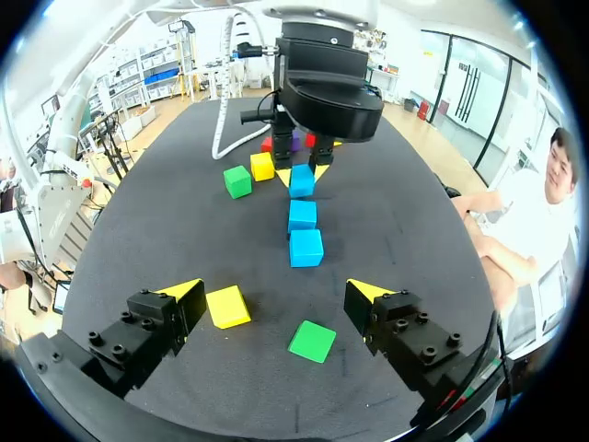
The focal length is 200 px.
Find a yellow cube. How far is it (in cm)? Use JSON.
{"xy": [225, 303], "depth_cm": 14.7}
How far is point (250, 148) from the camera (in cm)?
35.3
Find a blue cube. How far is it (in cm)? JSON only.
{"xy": [306, 246], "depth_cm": 18.9}
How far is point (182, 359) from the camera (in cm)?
12.9
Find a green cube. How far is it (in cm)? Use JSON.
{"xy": [311, 343], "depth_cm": 12.8}
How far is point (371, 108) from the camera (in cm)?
10.1
